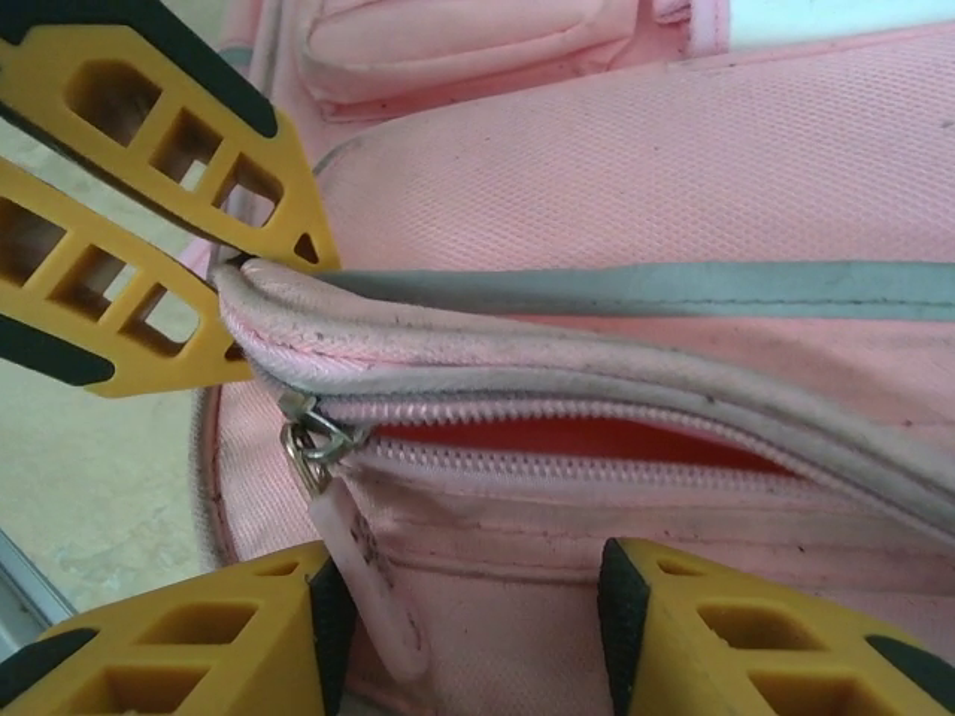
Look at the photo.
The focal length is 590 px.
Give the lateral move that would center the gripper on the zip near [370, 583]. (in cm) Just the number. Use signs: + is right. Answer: -1.7
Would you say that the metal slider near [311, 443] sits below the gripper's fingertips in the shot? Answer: no
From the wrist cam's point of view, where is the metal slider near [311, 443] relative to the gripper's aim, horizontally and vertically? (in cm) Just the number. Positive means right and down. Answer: [-2.8, -2.0]
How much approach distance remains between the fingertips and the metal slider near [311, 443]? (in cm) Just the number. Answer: 0.8
